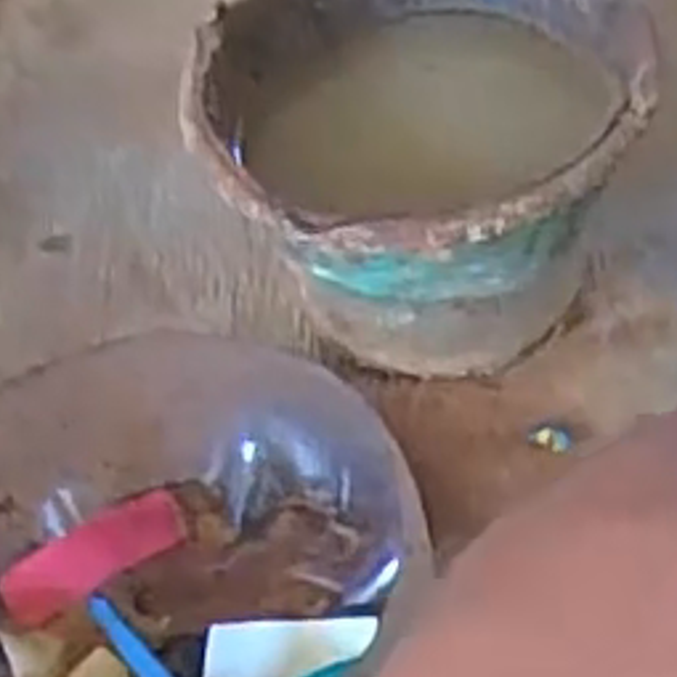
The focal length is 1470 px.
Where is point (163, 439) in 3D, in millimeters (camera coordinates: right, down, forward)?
(-90, 52, 776)

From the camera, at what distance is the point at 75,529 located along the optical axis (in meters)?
0.779

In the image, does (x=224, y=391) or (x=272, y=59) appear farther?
(x=272, y=59)

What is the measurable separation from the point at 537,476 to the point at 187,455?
18.7 cm

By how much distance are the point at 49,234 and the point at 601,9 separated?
41.1 cm

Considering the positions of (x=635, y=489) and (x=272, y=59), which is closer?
(x=635, y=489)

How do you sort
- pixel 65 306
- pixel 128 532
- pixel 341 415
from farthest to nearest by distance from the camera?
pixel 65 306
pixel 128 532
pixel 341 415

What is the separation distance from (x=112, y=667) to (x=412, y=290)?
0.239 m

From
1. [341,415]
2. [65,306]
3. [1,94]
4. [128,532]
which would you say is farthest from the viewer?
[1,94]

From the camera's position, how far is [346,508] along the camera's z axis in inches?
29.71

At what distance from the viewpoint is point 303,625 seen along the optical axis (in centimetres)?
71.7

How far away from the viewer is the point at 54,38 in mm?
1142

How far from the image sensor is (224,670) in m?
0.721

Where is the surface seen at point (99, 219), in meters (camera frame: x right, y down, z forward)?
(-0.158, -0.080, 1.005)

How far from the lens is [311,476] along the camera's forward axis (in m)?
0.759

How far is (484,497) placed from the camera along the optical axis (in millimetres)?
782

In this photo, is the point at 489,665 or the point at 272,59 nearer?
the point at 489,665

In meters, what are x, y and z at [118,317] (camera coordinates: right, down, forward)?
(-0.138, -0.014, 0.953)

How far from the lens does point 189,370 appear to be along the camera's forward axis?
728 mm

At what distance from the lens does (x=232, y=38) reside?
0.812m

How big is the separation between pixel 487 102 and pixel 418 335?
161mm

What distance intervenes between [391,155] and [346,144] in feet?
0.091

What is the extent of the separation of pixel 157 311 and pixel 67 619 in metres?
0.244
